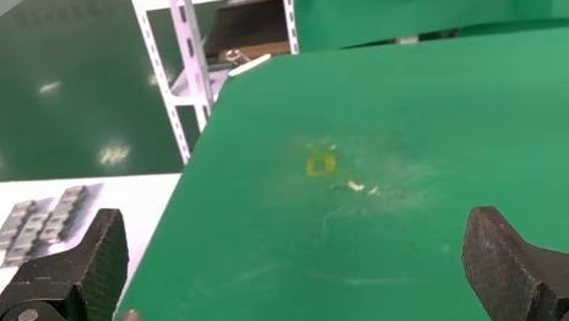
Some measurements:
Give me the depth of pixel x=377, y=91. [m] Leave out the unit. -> 0.682
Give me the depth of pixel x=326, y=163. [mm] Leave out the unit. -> 576
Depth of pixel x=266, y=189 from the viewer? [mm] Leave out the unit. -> 553
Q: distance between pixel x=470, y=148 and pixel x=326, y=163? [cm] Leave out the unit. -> 14.9
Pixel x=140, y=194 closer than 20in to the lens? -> No
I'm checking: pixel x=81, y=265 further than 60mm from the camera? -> Yes
